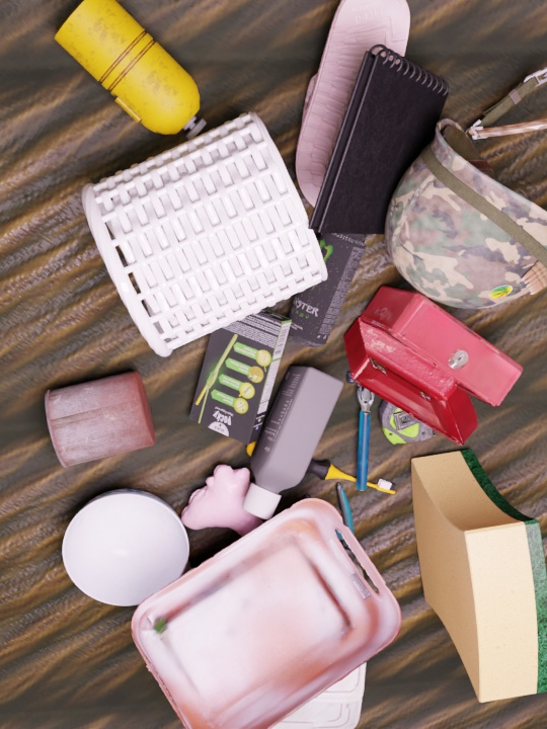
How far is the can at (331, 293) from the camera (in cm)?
103.0
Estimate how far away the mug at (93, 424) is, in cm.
105.3
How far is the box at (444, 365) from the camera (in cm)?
102.6
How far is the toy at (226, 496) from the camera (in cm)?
110.3
